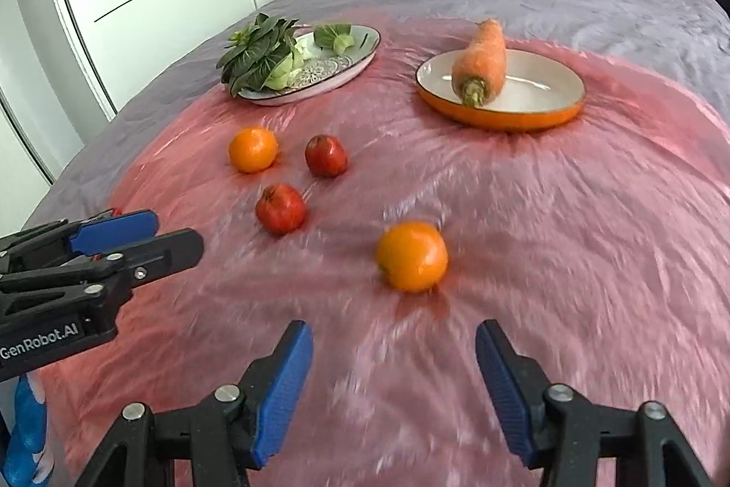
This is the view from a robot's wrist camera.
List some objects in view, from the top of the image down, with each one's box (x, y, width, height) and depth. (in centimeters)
green leafy vegetable: [216, 14, 88, 82]; 31.6 cm
orange carrot: [452, 19, 55, 88]; 25.7 cm
green leafy vegetable: [314, 23, 40, 32]; 41.5 cm
white patterned plate: [240, 25, 140, 81]; 39.2 cm
white orange-rimmed plate: [416, 49, 170, 83]; 28.8 cm
orange fruit: [228, 127, 50, 46]; 25.1 cm
red fruit: [305, 134, 43, 44]; 23.7 cm
red fruit: [255, 184, 52, 52]; 20.8 cm
orange fruit: [376, 222, 73, 71]; 17.1 cm

